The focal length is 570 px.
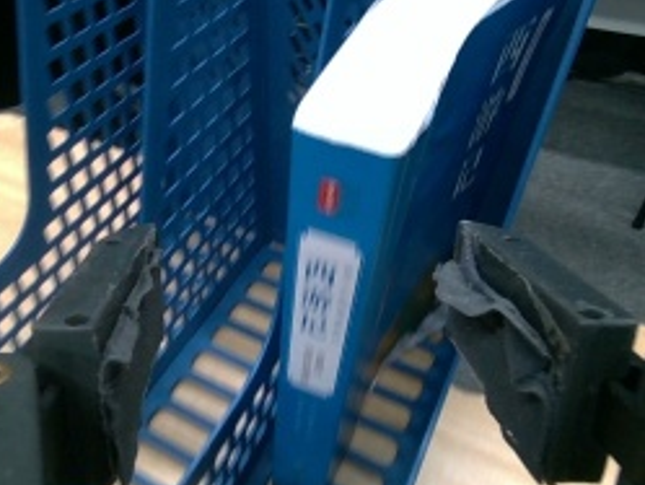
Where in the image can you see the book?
[407,234]

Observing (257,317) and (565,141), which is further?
(565,141)

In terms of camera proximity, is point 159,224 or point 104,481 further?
point 159,224

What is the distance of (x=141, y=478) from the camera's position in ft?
1.045

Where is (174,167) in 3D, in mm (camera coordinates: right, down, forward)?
(-79, -40, 293)

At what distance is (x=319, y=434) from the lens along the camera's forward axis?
257 millimetres

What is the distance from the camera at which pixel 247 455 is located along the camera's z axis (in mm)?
300

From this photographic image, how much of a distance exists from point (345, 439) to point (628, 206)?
150.9 centimetres

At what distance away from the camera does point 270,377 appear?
0.956ft

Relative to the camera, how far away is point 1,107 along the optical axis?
1506 millimetres

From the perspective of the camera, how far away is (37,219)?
1.041ft

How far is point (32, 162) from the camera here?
30.2 centimetres

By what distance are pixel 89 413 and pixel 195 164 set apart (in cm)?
25.4

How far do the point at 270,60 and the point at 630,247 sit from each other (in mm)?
1371

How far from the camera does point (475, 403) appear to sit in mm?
366

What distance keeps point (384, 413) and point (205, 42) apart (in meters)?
0.241

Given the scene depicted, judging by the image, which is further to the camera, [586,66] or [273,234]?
[586,66]

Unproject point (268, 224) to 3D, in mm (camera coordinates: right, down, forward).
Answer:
(-43, -14, 430)
